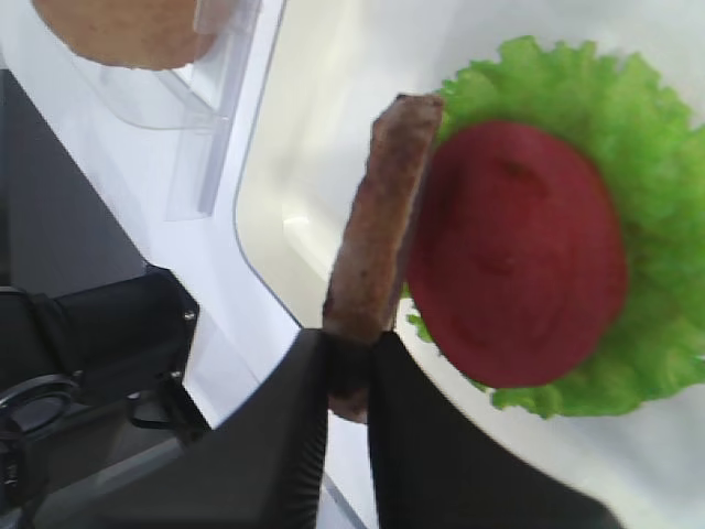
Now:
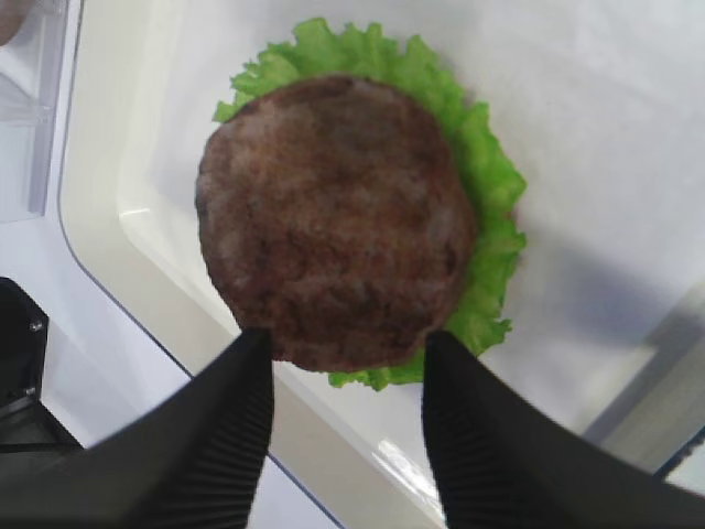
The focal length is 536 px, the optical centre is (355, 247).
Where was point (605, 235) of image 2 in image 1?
out of view
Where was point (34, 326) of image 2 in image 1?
[187, 316]
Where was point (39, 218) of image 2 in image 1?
[206, 218]
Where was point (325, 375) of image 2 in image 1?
[486, 394]
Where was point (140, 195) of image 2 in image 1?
[306, 202]
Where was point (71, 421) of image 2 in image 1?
[208, 406]
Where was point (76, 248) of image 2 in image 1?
[246, 247]
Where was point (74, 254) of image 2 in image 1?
[244, 252]
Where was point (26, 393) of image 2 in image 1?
[173, 376]
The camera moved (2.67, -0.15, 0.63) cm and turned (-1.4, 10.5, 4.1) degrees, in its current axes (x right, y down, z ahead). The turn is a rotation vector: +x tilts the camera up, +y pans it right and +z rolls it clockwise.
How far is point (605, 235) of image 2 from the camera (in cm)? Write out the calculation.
In image 1: out of view, so can't triangulate
Depth by eye: about 14.9 cm
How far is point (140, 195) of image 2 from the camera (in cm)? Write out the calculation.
In image 1: (306, 202)
Lens distortion: small
With the camera's turn undone = (306, 202) rotated by (1.4, -10.5, -4.1) degrees = (200, 194)
Disparity in x = 200 - 140 = 60 px
Pixels from centre = 200 - 355 = -155 px
Depth = (focal length * move right - pixels from centre * move ahead) / disparity = (536 * 2.67 - (-155) * 0.63) / 60 = (1431.12 - (-97.65)) / 60 = 1528.77 / 60 = 25.5 cm
